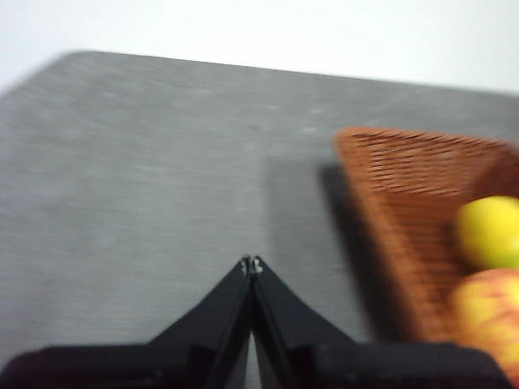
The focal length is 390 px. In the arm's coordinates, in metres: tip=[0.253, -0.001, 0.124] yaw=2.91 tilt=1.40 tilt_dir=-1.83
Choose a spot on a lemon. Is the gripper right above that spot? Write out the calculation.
Lemon: at (490, 232)
Going straight down, the gripper lands: below the image
Error right in the image ≈ 0.181 m
Error up in the image ≈ 0.124 m
Image right, in the arm's axes = (cos(yaw), sin(yaw)) = (cos(2.91), sin(2.91)) = (-0.973, 0.230)
Image up, in the arm's axes = (-sin(yaw), cos(yaw)) = (-0.230, -0.973)
Move = error right · image right + error up · image up = 0.181 · (-0.973, 0.230) + 0.124 · (-0.230, -0.973) = (-0.205, -0.079) m
Goal = tip + move = (0.253, -0.001) + (-0.205, -0.079) = (0.048, -0.080) m
Length of the move = √((-0.205)² + (-0.079)²) = 0.220 m
Lined up (within 0.02 m)? 0.220 ≥ 0.02, so no
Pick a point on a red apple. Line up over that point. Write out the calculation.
Red apple: at (488, 314)
Going straight down, the gripper lands: below the image
Error right in the image ≈ 0.147 m
Error up in the image ≈ 0.054 m
Image right, in the arm's axes = (cos(yaw), sin(yaw)) = (cos(2.91), sin(2.91)) = (-0.973, 0.230)
Image up, in the arm's axes = (-sin(yaw), cos(yaw)) = (-0.230, -0.973)
Move = error right · image right + error up · image up = 0.147 · (-0.973, 0.230) + 0.054 · (-0.230, -0.973) = (-0.155, -0.019) m
Goal = tip + move = (0.253, -0.001) + (-0.155, -0.019) = (0.098, -0.020) m
Length of the move = √((-0.155)² + (-0.019)²) = 0.156 m
Lined up before moving (within 0.02 m)? 0.156 ≥ 0.02, so no
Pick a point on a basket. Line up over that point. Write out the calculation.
Basket: at (399, 190)
Going straight down, the gripper lands: below the image
Error right in the image ≈ 0.165 m
Error up in the image ≈ 0.237 m
Image right, in the arm's axes = (cos(yaw), sin(yaw)) = (cos(2.91), sin(2.91)) = (-0.973, 0.230)
Image up, in the arm's axes = (-sin(yaw), cos(yaw)) = (-0.230, -0.973)
Move = error right · image right + error up · image up = 0.165 · (-0.973, 0.230) + 0.237 · (-0.230, -0.973) = (-0.215, -0.193) m
Goal = tip + move = (0.253, -0.001) + (-0.215, -0.193) = (0.038, -0.194) m
Length of the move = √((-0.215)² + (-0.193)²) = 0.289 m
Lined up before moving (within 0.02 m)? 0.289 ≥ 0.02, so no
